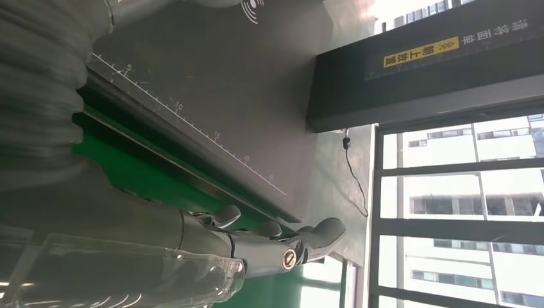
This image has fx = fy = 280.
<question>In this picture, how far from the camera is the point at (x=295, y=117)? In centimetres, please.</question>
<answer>Approx. 40 centimetres.</answer>
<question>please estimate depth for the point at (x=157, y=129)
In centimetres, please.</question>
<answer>Approx. 23 centimetres.</answer>
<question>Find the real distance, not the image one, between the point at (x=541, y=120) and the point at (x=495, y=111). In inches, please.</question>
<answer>Approx. 15 inches.</answer>
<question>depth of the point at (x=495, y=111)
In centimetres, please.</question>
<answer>Approx. 306 centimetres.</answer>
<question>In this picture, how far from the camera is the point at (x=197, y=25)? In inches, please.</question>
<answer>Approx. 10 inches.</answer>
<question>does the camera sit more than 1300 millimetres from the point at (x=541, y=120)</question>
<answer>Yes.</answer>
